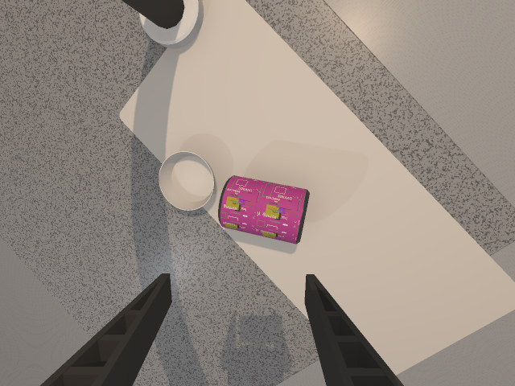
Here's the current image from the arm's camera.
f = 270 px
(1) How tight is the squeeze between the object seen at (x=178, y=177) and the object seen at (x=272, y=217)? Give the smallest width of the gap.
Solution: about 2.5 cm
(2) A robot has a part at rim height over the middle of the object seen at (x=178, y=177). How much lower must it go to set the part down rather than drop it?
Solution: about 2.2 cm
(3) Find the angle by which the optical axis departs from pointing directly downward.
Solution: about 17°
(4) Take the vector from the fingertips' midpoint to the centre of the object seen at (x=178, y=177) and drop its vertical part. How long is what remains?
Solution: about 16.0 cm
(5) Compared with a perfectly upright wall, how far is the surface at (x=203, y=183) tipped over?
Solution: about 90°
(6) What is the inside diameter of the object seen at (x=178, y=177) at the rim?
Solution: about 8.6 cm
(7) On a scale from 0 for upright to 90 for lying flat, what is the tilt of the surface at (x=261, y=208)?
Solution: about 75°
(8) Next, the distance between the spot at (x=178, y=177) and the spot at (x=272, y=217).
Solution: about 17.9 cm
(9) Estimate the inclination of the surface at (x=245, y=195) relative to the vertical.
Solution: about 55°
